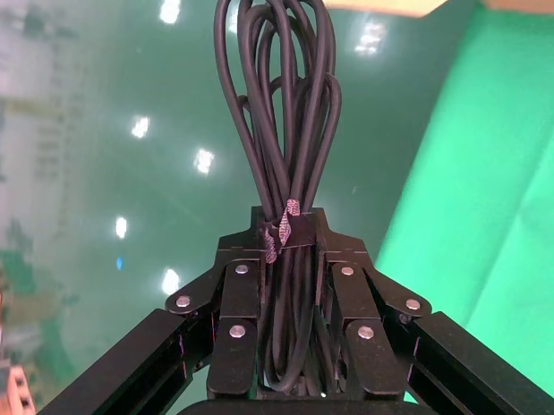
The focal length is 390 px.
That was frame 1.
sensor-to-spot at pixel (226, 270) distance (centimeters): 12
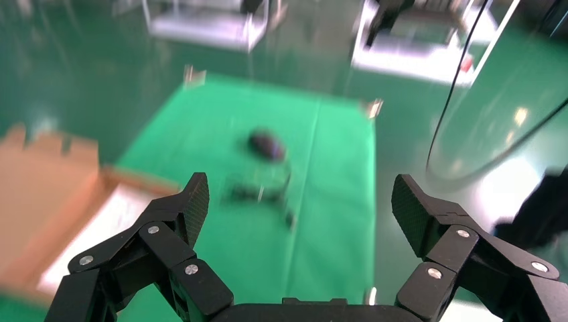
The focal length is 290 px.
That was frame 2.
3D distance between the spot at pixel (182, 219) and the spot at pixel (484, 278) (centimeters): 11
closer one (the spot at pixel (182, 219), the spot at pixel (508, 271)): spot at pixel (508, 271)
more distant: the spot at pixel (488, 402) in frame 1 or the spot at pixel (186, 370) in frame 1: spot at pixel (186, 370) in frame 1
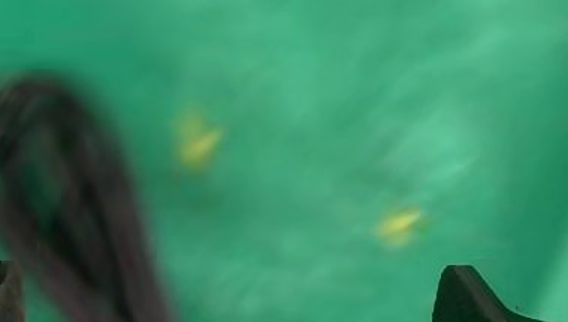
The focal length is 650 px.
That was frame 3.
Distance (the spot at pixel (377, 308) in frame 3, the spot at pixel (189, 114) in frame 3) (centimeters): 12
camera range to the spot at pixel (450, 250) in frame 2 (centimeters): 10
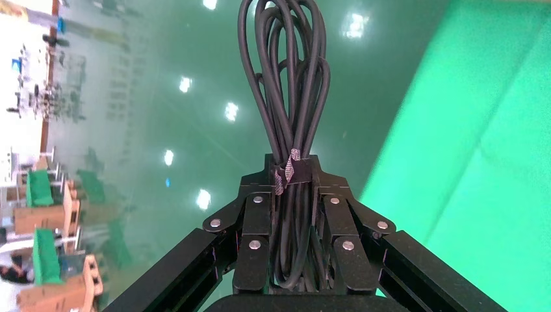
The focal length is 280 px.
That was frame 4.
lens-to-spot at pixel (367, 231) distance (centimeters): 11
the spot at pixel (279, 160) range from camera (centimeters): 15
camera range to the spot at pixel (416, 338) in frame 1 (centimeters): 10
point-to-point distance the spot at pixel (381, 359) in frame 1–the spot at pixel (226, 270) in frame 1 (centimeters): 5
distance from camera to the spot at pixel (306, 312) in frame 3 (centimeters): 28
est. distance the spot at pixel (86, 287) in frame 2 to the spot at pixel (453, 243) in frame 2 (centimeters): 11
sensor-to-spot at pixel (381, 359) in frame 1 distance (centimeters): 9
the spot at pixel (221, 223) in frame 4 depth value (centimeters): 11
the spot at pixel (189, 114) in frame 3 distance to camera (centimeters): 28
